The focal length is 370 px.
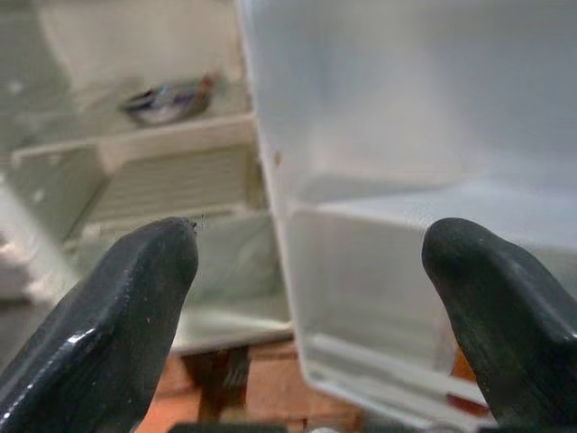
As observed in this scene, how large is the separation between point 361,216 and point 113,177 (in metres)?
0.668

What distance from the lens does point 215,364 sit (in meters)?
0.941

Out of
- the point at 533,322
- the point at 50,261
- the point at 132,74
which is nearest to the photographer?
the point at 533,322

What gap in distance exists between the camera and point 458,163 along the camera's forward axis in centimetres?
36.2

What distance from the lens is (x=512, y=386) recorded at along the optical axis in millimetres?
70

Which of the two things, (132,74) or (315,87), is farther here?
(132,74)

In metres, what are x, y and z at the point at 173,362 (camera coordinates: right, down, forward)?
(-0.246, 0.314, 0.787)

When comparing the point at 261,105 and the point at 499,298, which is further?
the point at 261,105

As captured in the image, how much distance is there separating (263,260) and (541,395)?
27.49 inches

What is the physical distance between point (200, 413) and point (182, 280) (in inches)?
33.20

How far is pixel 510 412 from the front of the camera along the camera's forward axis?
70mm

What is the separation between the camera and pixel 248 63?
0.330m

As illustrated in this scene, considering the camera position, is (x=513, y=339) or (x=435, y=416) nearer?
(x=513, y=339)

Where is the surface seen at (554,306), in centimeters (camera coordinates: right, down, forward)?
(4.4, 1.5, 6.2)

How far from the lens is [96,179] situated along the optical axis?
2.644ft

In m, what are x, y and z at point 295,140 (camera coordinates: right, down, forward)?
(0.006, -0.076, 0.381)

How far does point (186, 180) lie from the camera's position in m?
0.786

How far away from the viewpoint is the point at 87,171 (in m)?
0.779

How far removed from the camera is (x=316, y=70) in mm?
343

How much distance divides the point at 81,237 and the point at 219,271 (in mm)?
262

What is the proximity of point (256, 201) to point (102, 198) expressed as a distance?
33.8 cm

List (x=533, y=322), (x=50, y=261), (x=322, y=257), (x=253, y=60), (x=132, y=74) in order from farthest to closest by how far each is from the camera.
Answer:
1. (x=132, y=74)
2. (x=50, y=261)
3. (x=322, y=257)
4. (x=253, y=60)
5. (x=533, y=322)
